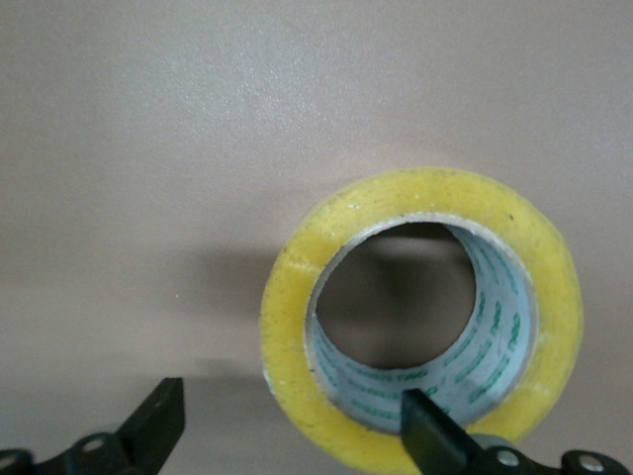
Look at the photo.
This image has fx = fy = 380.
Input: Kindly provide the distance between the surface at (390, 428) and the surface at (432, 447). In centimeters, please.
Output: I get 2.7 cm.
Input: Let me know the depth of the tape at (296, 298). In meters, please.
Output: Depth: 0.122 m.
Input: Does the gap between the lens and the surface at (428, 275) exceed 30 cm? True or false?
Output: false
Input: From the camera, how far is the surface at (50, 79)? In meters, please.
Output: About 0.156 m from the camera.
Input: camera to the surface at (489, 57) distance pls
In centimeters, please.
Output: The surface at (489, 57) sits about 15.6 cm away.
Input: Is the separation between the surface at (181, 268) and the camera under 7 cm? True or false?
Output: false
